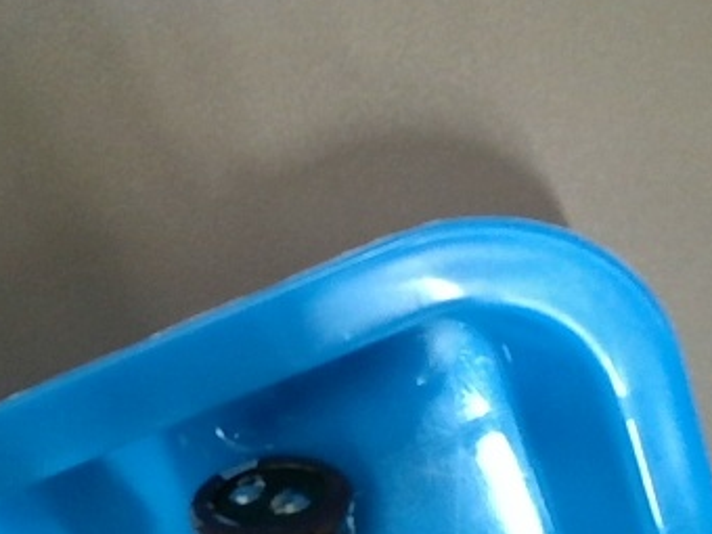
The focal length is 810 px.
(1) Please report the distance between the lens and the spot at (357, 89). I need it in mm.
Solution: About 143 millimeters from the camera.
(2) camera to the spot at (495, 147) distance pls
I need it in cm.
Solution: 14.8 centimeters or so.
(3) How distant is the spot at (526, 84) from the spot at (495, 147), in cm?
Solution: The distance is about 1.2 centimeters.
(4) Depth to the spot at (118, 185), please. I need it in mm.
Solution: 142 millimeters.
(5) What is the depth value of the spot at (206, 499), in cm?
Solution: The camera is 14.5 centimeters from the spot at (206, 499).
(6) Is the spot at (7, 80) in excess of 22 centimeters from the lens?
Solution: No.
